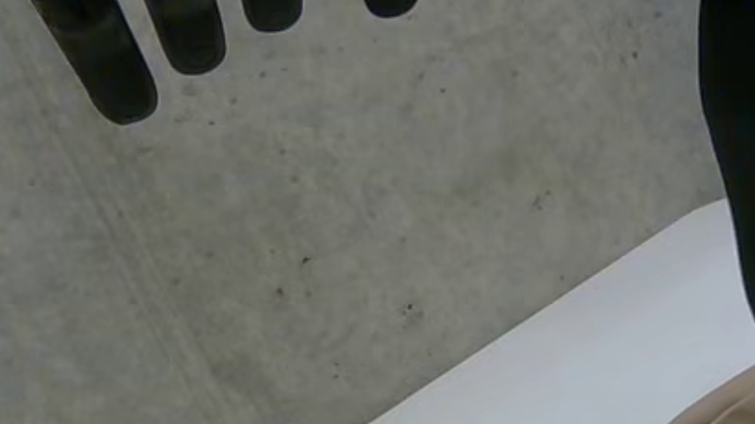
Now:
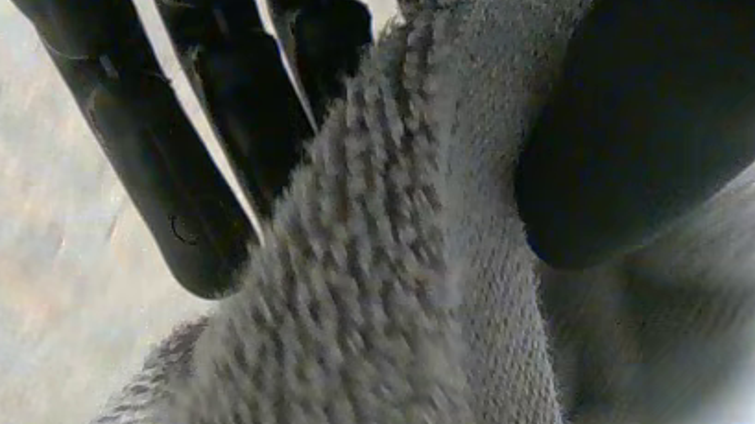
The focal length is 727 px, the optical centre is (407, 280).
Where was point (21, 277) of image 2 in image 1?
out of view
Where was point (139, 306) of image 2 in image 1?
out of view
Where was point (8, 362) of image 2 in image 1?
out of view
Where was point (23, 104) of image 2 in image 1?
out of view
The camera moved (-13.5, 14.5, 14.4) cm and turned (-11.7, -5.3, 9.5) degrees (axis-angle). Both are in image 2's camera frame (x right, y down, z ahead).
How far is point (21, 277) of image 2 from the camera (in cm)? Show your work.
Same point in image 1: out of view, so can't triangulate
Depth by eye: about 42.7 cm
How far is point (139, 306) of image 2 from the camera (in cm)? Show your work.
Same point in image 1: out of view, so can't triangulate
Depth by eye: about 45.1 cm
